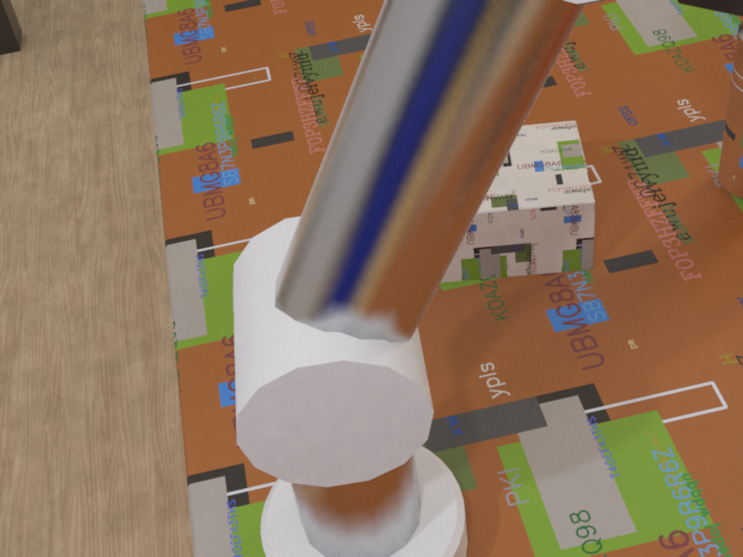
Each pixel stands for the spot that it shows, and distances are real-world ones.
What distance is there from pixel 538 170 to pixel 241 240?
23.4cm

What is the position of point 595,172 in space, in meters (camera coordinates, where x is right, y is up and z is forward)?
(0.173, 0.082, 0.857)

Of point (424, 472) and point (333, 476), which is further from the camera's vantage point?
point (424, 472)

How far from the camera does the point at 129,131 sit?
2.587 m

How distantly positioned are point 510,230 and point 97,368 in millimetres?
1452

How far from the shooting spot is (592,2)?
1028 millimetres

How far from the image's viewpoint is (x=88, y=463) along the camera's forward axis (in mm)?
1905

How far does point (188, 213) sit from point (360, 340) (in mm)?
436

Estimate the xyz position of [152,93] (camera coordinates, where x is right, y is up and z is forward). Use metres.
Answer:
(-0.198, 0.167, 1.003)

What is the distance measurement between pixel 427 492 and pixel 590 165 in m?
0.346

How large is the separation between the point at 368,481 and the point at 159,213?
1.885 m

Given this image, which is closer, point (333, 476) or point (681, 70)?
point (333, 476)

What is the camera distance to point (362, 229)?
0.437 m

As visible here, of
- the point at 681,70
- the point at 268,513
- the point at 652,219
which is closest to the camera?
the point at 268,513

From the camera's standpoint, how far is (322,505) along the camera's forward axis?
0.562m

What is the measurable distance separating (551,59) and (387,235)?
0.093 metres

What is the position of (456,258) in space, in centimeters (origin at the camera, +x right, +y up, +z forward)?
(5.9, 1.4, 77.3)

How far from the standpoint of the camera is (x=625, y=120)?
0.898 meters

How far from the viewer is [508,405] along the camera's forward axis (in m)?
0.705

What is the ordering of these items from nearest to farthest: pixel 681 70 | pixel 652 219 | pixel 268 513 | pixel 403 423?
pixel 403 423 → pixel 268 513 → pixel 652 219 → pixel 681 70

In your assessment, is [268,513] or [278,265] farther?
[268,513]

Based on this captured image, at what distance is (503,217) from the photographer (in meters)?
0.747

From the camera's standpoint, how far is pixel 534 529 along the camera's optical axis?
0.640 meters
